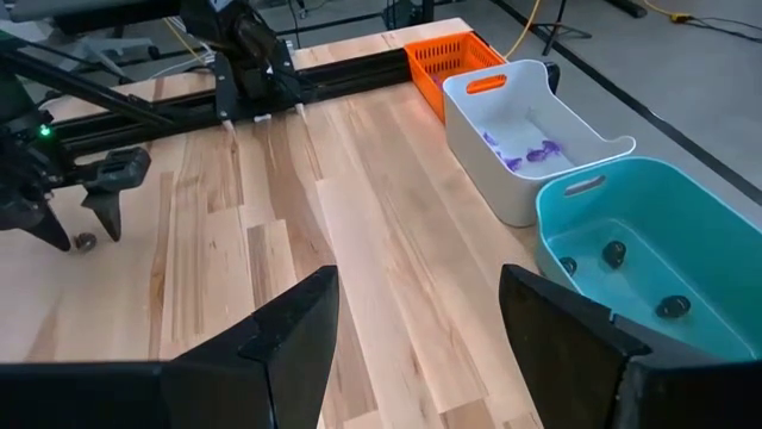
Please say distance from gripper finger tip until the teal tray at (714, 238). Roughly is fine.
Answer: 35 centimeters.
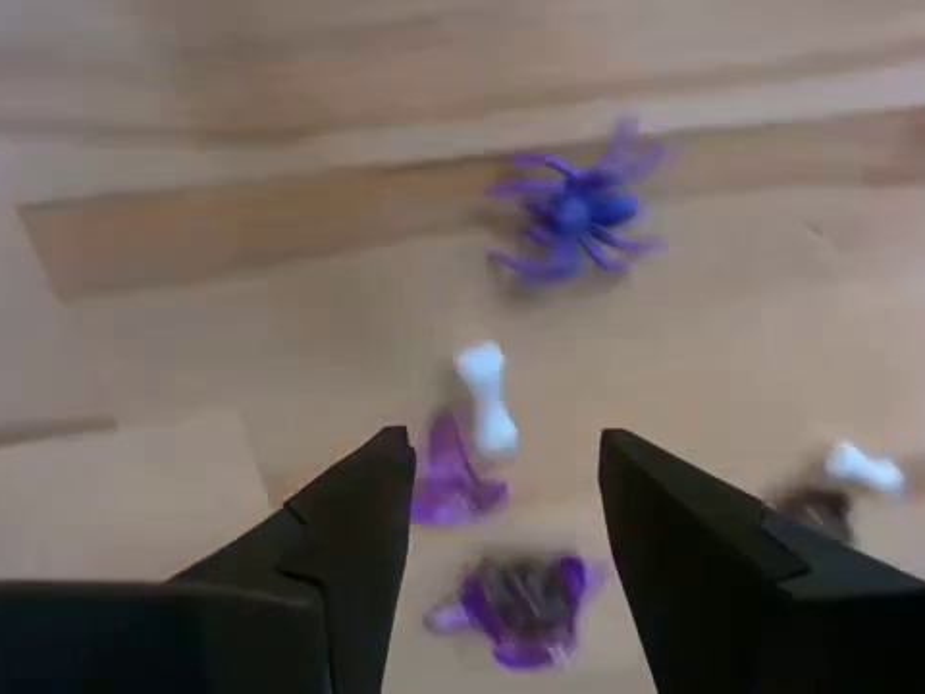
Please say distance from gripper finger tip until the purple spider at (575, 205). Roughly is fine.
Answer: 5 centimeters.
